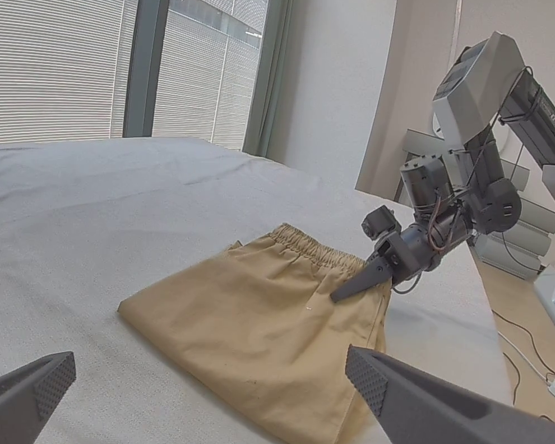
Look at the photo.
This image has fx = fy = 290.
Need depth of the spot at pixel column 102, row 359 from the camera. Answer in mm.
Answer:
Looks like 222 mm.
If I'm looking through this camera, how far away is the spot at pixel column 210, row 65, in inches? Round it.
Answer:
It's roughly 65 in from the lens.
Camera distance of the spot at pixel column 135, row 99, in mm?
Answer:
Looks like 1300 mm.
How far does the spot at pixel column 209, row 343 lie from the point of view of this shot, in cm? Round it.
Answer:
About 26 cm.
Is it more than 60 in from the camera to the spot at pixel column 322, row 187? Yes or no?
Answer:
No.
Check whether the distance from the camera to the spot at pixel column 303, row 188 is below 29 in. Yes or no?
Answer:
No.
